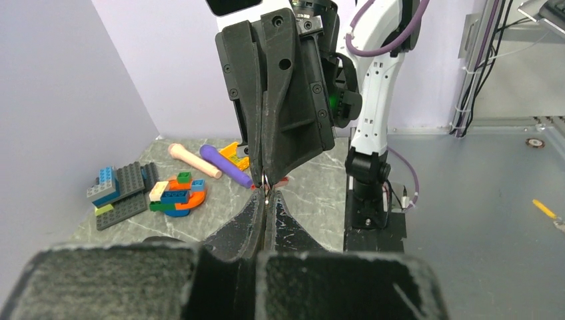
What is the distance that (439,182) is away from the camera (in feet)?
2.248

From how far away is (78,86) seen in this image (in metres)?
0.773

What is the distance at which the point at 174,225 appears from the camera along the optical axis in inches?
28.38

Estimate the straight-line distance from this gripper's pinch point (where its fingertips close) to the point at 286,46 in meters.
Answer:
0.098

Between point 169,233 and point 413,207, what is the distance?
0.578m

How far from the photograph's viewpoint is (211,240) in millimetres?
85

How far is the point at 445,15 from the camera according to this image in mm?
663

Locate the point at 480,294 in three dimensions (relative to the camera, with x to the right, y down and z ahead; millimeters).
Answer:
(338, 225, 484)

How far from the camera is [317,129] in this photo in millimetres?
204

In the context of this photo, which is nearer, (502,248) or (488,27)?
(502,248)

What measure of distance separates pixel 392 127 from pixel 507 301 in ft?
1.743

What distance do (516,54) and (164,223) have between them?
1.061 m

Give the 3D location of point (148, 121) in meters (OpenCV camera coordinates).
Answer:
(-0.480, -0.145, 1.036)

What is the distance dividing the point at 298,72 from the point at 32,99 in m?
0.763

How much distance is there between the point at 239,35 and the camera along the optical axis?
194mm

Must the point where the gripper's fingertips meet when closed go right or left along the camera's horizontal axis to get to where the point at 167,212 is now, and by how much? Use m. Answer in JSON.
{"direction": "left", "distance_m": 0.282}

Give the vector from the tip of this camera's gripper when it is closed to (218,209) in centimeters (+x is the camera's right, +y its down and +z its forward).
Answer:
(-15.5, 10.5, 58.8)

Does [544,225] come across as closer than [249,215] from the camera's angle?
No

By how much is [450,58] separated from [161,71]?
0.833 m

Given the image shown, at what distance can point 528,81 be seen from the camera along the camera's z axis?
0.832 meters

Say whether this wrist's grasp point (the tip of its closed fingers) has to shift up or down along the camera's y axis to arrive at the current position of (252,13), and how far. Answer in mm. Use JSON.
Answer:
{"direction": "up", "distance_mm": 128}

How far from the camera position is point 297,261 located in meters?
0.034

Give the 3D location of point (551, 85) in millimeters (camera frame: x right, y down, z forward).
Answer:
(784, -221, 828)

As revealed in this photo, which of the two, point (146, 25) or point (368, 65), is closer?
point (368, 65)

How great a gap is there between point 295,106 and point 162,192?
2.057ft

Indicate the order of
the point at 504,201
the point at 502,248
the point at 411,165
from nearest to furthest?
the point at 502,248 → the point at 504,201 → the point at 411,165

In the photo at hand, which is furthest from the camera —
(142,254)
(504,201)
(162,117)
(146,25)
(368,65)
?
(162,117)
